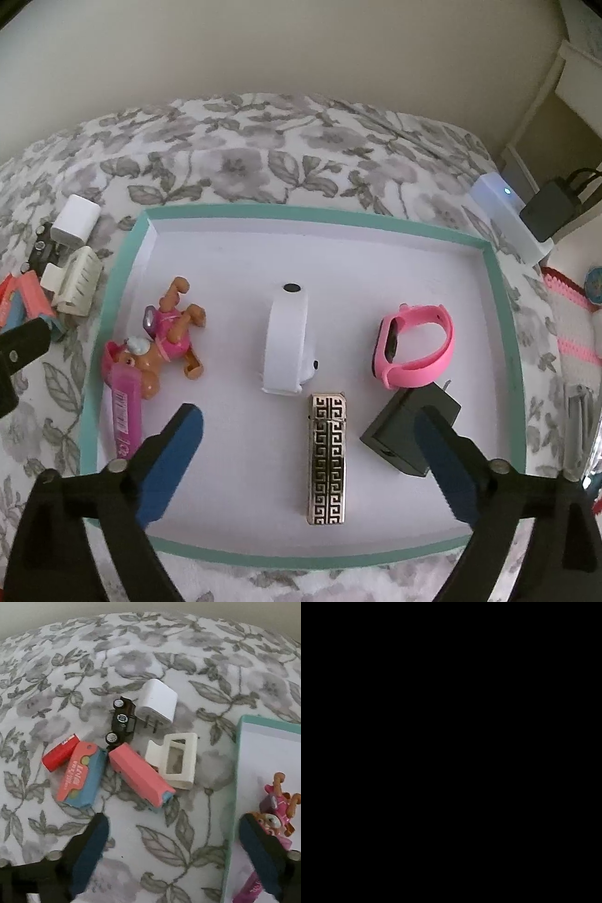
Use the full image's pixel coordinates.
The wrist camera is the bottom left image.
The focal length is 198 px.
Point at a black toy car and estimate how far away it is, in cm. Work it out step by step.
Position in the image: (122, 723)
Endpoints: (111, 723), (135, 728)
Span in the image = √((135 - 111)² + (728 - 723)²) = 25 px
Physical span ≈ 2.6 cm
Distance from the camera = focal length · physical span / span in the image = 198 · 2.6 / 25 = 20.6 cm
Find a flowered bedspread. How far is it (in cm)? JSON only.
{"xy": [174, 648], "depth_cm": 28.2}
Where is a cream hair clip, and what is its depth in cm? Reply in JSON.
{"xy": [174, 761], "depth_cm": 18.7}
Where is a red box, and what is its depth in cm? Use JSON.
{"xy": [60, 756], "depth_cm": 19.5}
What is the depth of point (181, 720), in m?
0.23
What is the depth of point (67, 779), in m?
0.18
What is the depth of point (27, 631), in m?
0.37
